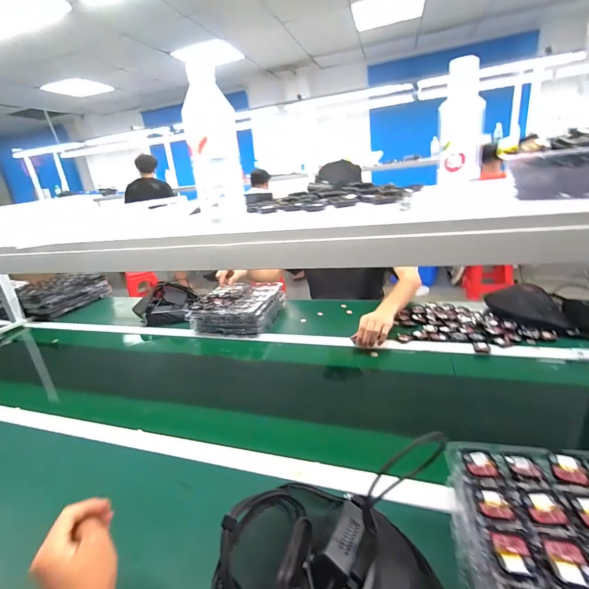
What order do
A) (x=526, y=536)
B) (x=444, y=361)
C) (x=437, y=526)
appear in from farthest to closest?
(x=444, y=361) → (x=437, y=526) → (x=526, y=536)

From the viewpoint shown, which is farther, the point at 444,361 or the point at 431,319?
the point at 431,319

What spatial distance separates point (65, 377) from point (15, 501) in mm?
531

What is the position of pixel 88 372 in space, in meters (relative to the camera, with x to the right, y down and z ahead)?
(-0.972, 0.370, 1.516)

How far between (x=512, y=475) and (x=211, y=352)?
3.016 feet

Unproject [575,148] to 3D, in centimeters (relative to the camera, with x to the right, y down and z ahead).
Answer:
(31.7, -16.5, 38.2)

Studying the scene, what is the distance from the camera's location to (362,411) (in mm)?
948

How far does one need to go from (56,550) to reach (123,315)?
4.767ft

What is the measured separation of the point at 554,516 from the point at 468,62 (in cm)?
66.2

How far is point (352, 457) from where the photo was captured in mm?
636

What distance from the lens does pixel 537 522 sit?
1.236 ft

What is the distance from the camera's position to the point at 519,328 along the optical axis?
0.928 m

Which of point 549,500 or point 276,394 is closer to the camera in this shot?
point 549,500

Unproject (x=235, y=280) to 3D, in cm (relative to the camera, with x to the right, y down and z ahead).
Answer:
(-22.1, -5.3, 120.9)

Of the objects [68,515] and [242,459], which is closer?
[68,515]

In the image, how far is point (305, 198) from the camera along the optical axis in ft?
2.157

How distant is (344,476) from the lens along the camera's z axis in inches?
21.97

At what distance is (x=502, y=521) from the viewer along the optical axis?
382mm

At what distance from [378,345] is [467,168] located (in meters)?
0.479

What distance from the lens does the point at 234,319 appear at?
3.456 feet

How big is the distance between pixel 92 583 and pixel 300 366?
760 millimetres

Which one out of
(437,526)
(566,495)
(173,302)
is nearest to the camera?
(566,495)

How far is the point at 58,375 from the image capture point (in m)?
1.462
